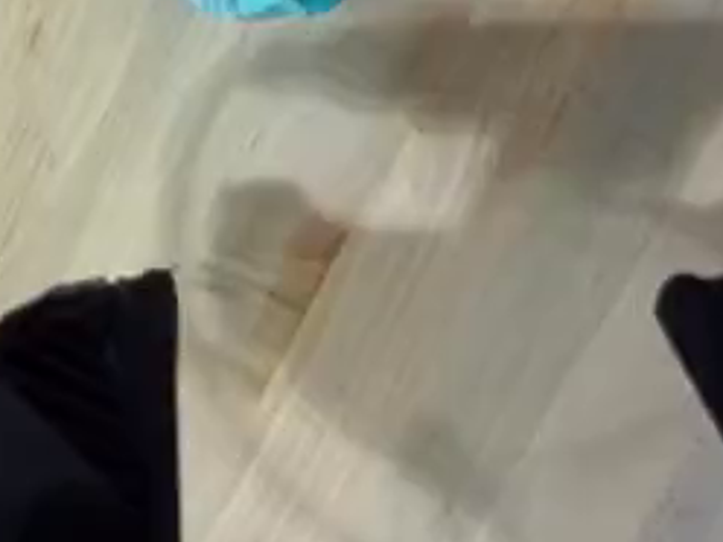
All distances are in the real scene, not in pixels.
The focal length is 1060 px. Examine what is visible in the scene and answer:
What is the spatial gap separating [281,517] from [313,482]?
19mm

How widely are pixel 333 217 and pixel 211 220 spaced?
0.047 m

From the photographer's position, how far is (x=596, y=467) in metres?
0.396

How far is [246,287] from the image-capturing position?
402 millimetres

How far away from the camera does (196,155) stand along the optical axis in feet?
1.311

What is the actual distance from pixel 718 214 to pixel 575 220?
45 mm

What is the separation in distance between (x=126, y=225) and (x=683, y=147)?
201 mm

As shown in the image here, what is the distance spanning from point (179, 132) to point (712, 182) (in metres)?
0.188

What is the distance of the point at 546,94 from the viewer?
1.265 ft

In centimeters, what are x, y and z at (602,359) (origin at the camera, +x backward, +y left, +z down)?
(-39.2, -8.2, 3.1)

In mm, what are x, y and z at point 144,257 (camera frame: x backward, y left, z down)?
(-405, 84, -5)

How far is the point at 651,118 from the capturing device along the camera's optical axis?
383 mm

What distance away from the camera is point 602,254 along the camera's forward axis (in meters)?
0.389

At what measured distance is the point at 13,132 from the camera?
15.99 inches

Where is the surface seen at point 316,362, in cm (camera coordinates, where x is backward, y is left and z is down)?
(-40.2, 1.8, 3.4)

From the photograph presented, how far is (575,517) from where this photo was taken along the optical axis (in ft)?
1.307

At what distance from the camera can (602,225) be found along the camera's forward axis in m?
0.388

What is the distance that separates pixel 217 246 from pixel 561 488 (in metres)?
0.151
